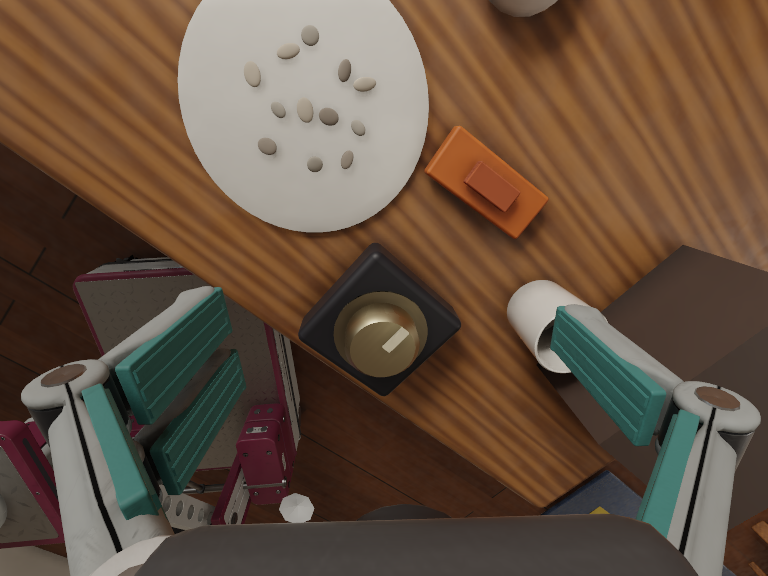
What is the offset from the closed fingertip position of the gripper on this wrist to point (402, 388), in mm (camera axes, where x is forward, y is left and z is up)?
(394, -25, -135)

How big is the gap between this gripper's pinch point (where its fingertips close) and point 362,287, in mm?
268

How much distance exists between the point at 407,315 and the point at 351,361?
83 millimetres

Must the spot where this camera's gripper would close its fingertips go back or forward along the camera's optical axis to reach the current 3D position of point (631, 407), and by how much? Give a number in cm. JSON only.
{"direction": "back", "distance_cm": 4.2}

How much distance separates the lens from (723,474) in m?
0.068

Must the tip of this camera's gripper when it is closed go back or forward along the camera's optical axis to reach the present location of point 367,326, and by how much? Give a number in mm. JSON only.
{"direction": "forward", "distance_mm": 244}

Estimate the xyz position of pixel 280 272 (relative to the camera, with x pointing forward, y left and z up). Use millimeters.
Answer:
(442, 132, 20)

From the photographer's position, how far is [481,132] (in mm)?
392

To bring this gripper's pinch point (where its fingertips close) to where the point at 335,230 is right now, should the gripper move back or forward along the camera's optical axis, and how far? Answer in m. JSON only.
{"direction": "forward", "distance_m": 0.287}

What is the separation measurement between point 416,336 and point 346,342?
0.079 m

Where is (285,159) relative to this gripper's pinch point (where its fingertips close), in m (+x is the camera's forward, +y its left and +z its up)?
(0.249, 0.112, 0.158)

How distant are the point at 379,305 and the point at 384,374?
80 mm

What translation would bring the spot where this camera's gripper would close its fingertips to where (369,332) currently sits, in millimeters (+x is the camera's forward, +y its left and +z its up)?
(246, 19, -31)

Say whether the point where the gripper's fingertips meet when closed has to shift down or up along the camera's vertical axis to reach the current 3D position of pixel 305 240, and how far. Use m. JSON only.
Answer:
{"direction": "up", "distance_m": 0.076}

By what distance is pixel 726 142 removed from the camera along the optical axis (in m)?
0.413

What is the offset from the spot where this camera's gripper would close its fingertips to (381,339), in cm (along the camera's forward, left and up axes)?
(24.9, 0.6, -3.9)

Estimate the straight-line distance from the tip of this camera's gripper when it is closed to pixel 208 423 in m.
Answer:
0.068

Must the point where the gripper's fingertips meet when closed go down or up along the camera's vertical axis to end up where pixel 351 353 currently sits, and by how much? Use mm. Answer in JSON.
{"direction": "down", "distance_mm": 56}

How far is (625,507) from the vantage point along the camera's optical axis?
1874mm

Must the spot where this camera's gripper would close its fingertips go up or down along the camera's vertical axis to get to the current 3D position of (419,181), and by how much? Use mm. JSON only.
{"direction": "up", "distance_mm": 143}
